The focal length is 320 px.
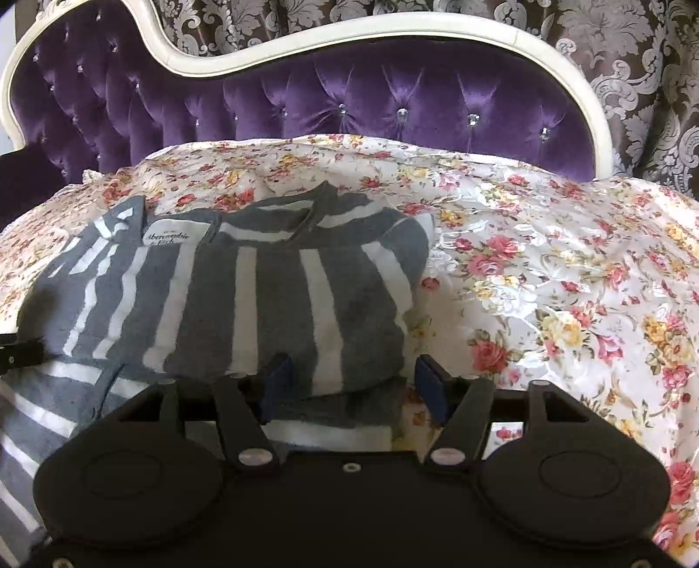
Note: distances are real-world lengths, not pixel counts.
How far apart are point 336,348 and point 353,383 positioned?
0.063 ft

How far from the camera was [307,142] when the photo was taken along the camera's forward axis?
16.99 inches

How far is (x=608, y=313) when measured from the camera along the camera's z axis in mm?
165

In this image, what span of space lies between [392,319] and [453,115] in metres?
0.325

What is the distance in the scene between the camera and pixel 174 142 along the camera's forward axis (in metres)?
0.507

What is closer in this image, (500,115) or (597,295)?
(597,295)

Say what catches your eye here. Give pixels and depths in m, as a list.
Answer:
- garment (280, 313): 0.166 m

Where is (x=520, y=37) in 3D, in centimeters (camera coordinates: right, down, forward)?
(21.7, -32.0, 28.8)

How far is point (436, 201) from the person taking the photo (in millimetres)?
279

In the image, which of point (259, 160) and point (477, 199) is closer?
point (477, 199)

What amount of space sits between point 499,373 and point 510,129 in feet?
1.108

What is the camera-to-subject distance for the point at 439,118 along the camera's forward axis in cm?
36.8

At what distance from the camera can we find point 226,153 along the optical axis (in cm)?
43.0

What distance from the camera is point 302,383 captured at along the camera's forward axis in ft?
0.453

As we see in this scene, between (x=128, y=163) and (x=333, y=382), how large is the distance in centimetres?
67.6

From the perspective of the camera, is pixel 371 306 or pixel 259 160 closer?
pixel 371 306

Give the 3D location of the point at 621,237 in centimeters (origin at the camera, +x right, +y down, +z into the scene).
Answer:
(25.3, -4.4, 22.7)

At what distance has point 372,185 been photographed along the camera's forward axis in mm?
311
